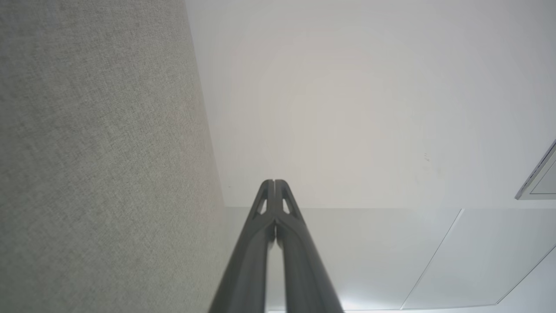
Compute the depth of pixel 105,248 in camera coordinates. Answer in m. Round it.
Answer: 0.16 m
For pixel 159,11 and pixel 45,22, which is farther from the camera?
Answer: pixel 159,11
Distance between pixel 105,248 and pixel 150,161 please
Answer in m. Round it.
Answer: 0.08 m
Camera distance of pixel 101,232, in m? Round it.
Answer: 0.15 m
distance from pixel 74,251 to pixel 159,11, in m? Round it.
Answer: 0.24 m
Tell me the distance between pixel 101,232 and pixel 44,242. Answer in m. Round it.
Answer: 0.04 m
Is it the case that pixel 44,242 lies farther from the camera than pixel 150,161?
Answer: no
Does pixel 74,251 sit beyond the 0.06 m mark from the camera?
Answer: yes
